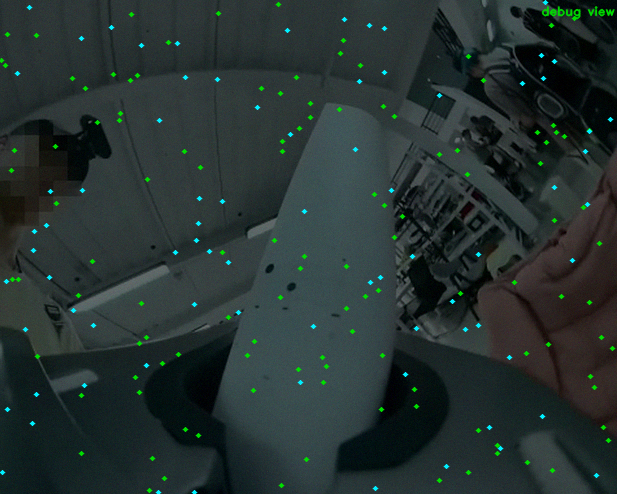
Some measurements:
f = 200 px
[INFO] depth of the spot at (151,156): 4ft
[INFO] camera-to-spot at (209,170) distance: 6ft
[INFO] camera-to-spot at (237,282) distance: 12ft
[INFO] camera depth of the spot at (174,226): 6ft
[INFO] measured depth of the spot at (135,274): 6ft
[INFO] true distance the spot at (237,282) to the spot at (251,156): 9ft
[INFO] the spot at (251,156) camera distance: 6ft
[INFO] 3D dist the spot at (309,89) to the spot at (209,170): 4ft
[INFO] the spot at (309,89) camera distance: 6ft
